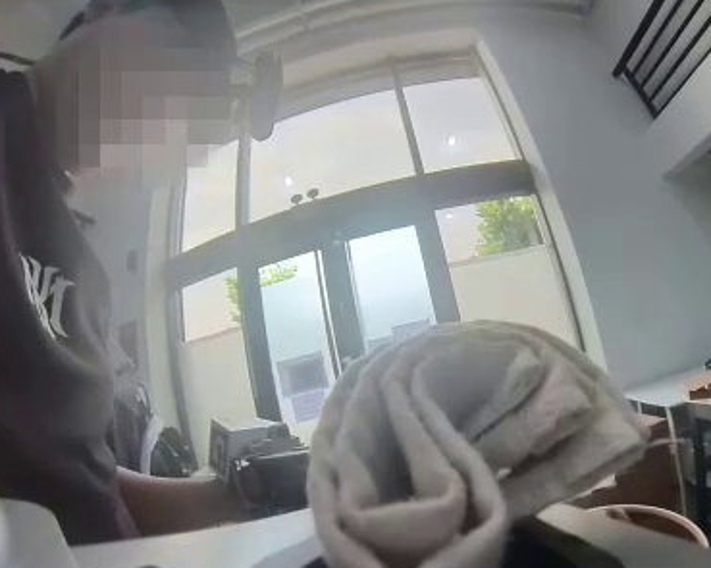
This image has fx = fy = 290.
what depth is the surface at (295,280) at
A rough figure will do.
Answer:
I'd estimate 2.57 m.
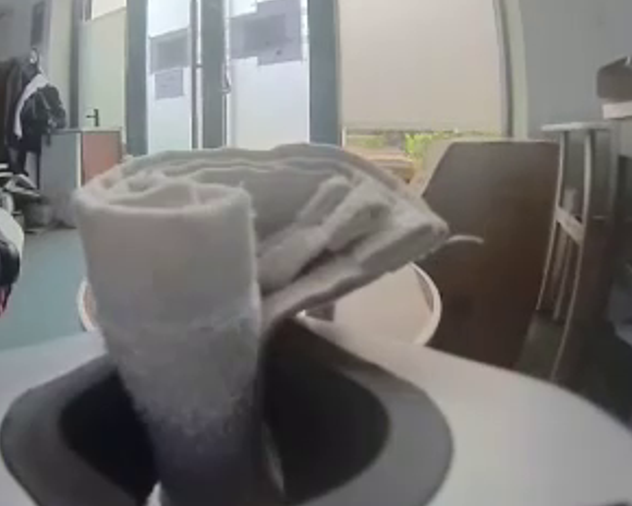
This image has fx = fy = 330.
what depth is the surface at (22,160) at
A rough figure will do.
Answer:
I'd estimate 2.00 m.
